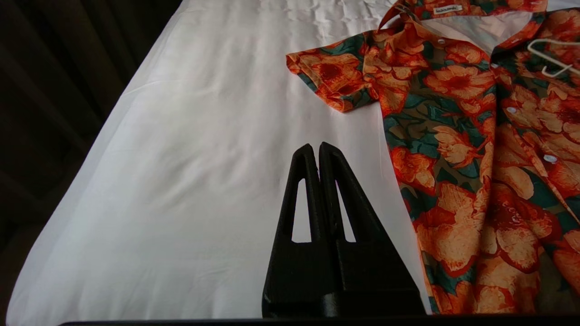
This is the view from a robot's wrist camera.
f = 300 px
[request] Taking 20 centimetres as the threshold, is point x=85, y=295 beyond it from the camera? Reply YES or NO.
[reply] YES
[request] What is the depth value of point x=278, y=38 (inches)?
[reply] Roughly 22.8 inches.
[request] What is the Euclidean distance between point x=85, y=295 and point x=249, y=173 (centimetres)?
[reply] Roughly 18.5 centimetres.
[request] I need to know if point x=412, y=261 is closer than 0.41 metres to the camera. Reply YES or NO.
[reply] YES
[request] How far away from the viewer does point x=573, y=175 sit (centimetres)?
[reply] About 32.3 centimetres.
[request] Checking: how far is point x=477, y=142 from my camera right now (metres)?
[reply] About 0.361 metres from the camera.
